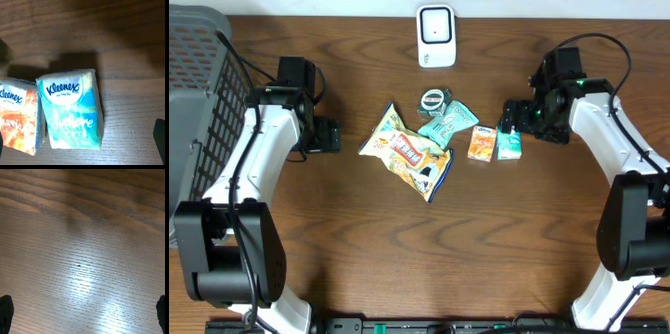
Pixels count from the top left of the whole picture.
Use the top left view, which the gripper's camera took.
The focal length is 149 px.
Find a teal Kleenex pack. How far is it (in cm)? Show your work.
Pixel: (72, 110)
Edges: (64, 71), (78, 148)
Apparent span = sqrt((78 - 64)**2 + (148 - 71)**2) = 78 px
True span ~ 7.2 cm
Distance from the camera = focal length * true span / apparent span = 149 * 7.2 / 78 = 13.8 cm
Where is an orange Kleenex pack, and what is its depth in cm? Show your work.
Pixel: (15, 114)
Edges: (14, 78), (23, 152)
Apparent span = sqrt((23 - 14)**2 + (152 - 78)**2) = 75 px
True span ~ 7.8 cm
Distance from the camera = focal length * true span / apparent span = 149 * 7.8 / 75 = 15.5 cm
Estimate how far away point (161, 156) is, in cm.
8.5
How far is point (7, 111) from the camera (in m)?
0.15
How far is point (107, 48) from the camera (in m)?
0.14
